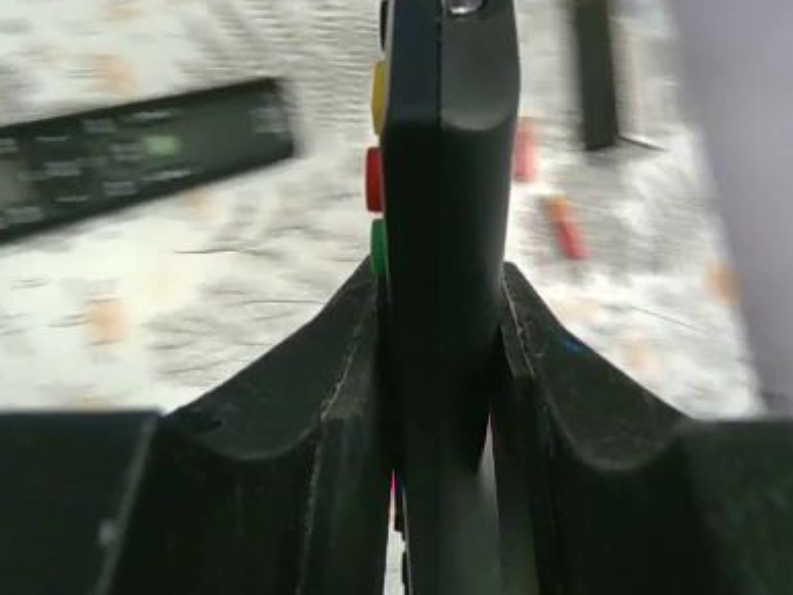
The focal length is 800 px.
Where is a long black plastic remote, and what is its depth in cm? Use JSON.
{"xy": [7, 182], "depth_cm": 26.5}
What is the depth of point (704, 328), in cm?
67.0
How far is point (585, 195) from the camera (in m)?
0.568
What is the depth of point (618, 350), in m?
0.560
